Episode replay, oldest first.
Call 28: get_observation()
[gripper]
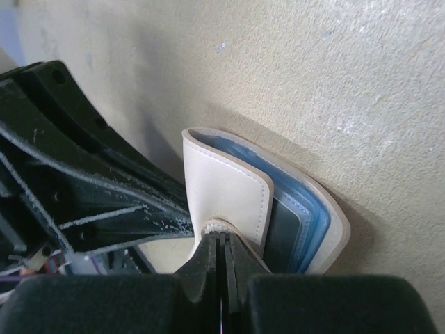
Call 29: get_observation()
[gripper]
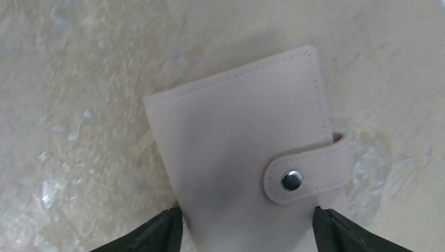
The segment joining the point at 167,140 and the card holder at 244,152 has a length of four centimetres.
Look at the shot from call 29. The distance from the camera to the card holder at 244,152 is sixteen centimetres.
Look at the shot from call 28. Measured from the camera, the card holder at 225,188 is thirteen centimetres away.
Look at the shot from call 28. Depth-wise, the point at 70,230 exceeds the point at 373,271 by seven centimetres.
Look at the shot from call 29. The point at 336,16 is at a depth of sixteen centimetres.
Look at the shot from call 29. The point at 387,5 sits sixteen centimetres from the camera.
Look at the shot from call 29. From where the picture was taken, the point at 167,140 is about fifteen centimetres away.
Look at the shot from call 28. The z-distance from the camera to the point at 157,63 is seventeen centimetres.
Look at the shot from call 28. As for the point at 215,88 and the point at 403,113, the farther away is the point at 215,88.
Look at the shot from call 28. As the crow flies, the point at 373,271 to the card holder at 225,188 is seven centimetres.
